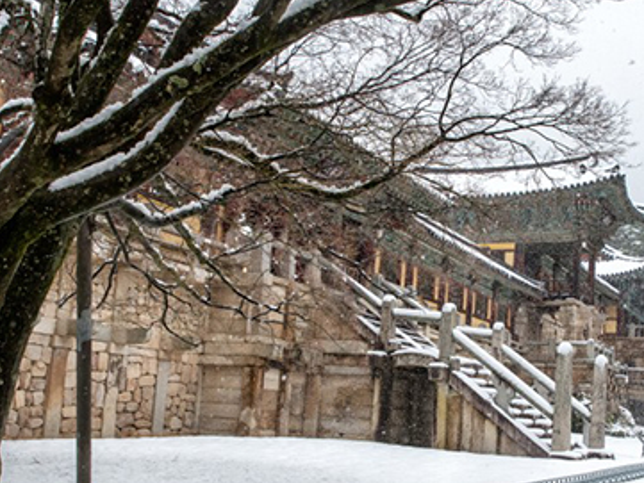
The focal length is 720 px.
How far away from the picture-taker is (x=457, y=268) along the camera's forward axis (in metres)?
23.8

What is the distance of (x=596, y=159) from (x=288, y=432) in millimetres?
10404

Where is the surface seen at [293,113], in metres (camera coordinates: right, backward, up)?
(-0.25, -7.22, 1.24)

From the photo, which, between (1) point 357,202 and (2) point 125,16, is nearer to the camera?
(2) point 125,16

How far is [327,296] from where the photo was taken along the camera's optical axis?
624 inches

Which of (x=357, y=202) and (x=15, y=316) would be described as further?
(x=357, y=202)

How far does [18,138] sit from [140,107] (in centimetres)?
395

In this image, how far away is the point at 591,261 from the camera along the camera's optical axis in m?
27.0

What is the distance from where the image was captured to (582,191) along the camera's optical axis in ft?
79.6

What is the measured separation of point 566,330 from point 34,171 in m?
24.1

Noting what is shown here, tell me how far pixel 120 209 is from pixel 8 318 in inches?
62.8

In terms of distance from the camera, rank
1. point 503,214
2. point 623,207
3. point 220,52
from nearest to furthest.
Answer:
point 220,52, point 503,214, point 623,207

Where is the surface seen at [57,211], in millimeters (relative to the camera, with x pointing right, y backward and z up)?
(-1519, -4525, 164)

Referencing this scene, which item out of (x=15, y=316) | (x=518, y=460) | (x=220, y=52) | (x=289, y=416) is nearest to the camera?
(x=220, y=52)

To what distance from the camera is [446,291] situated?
24.4 m

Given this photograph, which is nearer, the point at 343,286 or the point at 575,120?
the point at 575,120

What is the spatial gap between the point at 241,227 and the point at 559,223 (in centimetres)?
1662

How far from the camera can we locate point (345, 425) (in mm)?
15105

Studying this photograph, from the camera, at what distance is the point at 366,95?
6.97m

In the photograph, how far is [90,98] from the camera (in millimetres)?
4321

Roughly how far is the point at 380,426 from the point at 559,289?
14803 mm

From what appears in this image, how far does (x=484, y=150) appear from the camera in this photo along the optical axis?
7.22m

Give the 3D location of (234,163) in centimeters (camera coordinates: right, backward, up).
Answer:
(-78, -691, 71)
